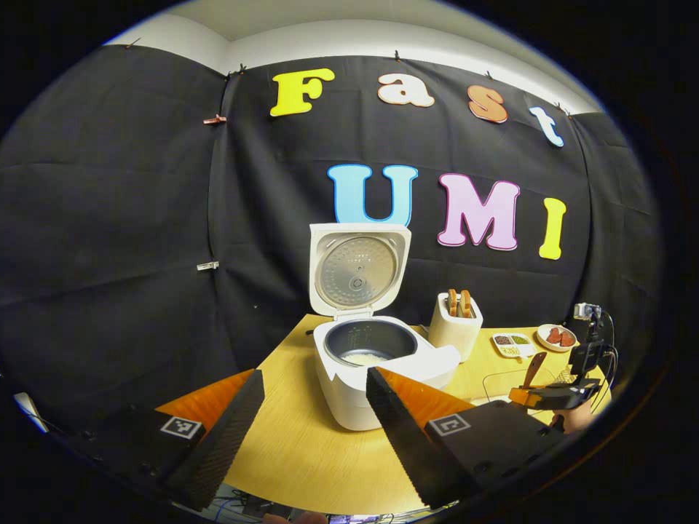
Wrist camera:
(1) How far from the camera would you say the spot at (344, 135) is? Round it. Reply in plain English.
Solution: The spot at (344, 135) has a depth from the camera of 78 centimeters.
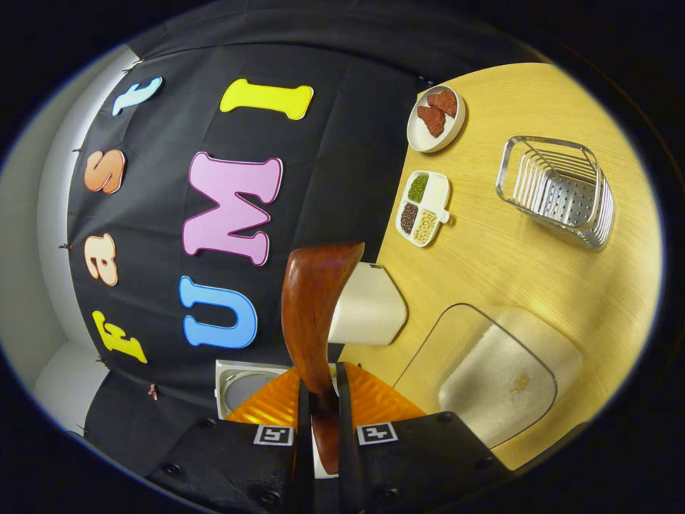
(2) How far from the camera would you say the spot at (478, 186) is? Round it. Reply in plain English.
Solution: The spot at (478, 186) has a depth from the camera of 31 centimeters.
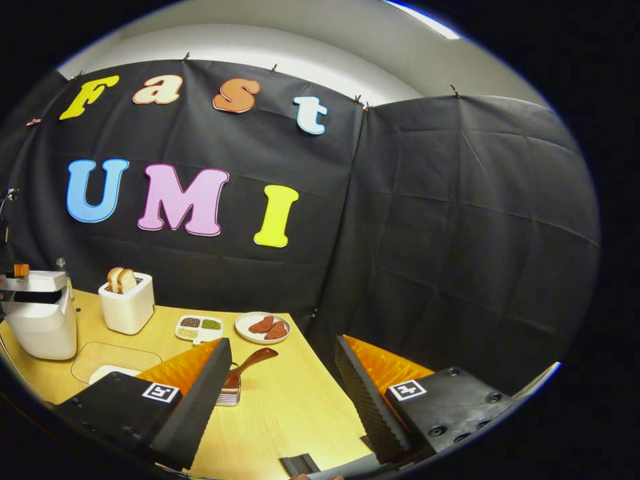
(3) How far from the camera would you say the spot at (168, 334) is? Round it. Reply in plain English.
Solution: The spot at (168, 334) has a depth from the camera of 47 centimeters.
